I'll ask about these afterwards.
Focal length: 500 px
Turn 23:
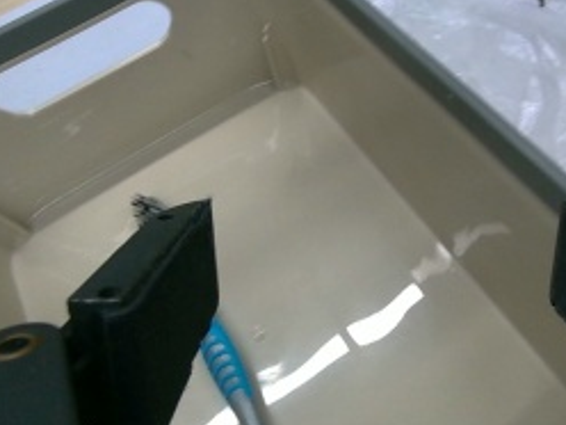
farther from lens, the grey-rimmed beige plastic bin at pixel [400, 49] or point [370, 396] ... point [370, 396]
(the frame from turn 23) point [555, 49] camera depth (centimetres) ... 24.4
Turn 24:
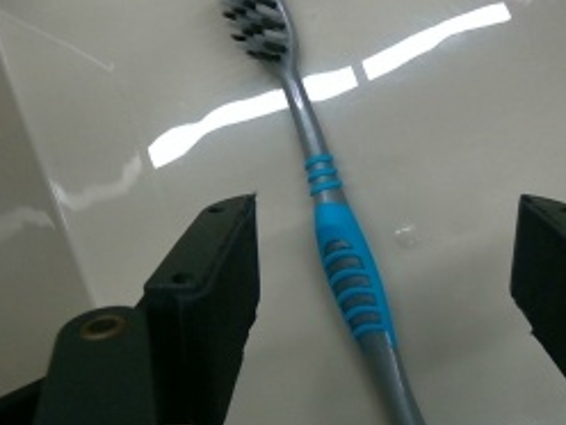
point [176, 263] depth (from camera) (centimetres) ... 7.4
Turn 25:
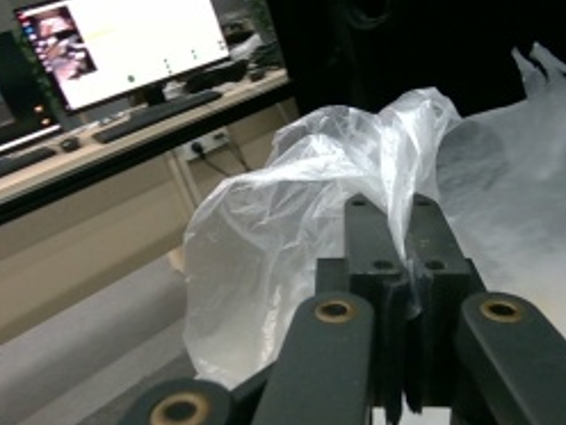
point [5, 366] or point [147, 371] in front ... point [147, 371]
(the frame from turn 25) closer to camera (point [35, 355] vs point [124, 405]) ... point [124, 405]
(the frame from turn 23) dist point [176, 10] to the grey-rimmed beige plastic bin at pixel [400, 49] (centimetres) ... 11.4
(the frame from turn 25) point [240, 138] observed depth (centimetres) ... 182.6
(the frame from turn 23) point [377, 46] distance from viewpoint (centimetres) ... 16.7
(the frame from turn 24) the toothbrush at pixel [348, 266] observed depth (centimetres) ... 12.5
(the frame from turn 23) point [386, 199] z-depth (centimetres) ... 22.6
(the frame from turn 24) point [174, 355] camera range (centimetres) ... 6.9
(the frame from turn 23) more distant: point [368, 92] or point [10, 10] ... point [10, 10]
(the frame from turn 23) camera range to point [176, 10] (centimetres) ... 22.2
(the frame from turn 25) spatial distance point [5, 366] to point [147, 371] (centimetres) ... 72.5
